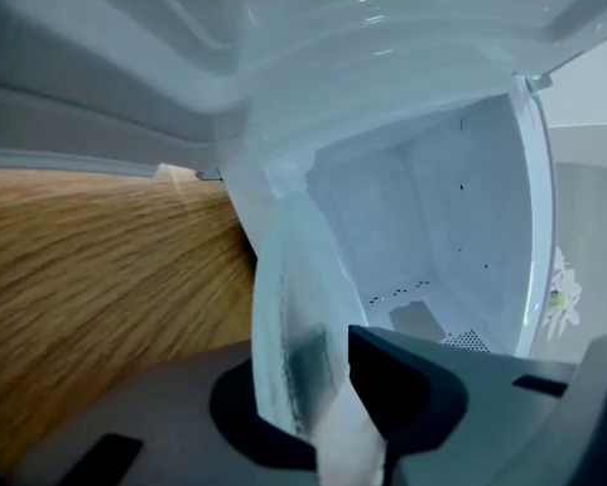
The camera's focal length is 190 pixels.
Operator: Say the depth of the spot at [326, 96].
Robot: 6.4cm
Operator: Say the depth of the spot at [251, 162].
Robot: 10.0cm
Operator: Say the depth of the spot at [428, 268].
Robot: 33.4cm
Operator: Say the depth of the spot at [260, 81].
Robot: 5.0cm
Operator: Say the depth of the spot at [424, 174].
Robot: 25.2cm
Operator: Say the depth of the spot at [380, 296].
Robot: 35.4cm
